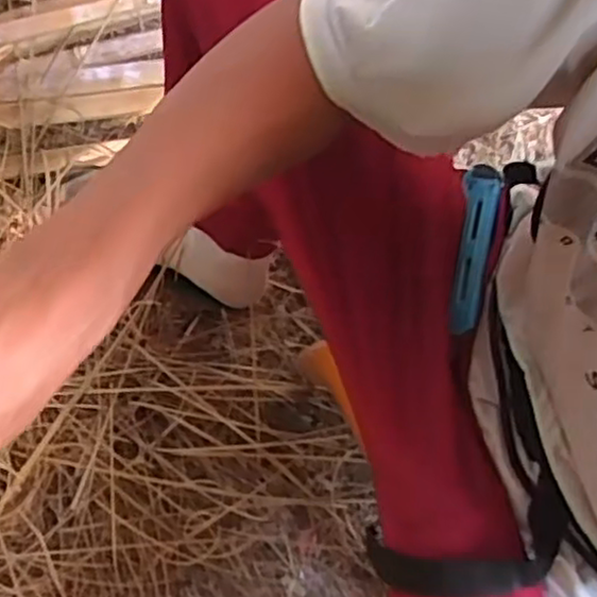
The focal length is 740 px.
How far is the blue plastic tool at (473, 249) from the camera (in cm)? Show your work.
Edge pixels: (484, 164), (467, 332)
Actual span parallel to the image plane: about 12.5 cm
Span in pixels = sqrt((484 - 467)^2 + (332 - 164)^2) = 169 px
Depth = focal length * actual span / span in pixels = 740 * 12.5 / 169 = 54.7 cm
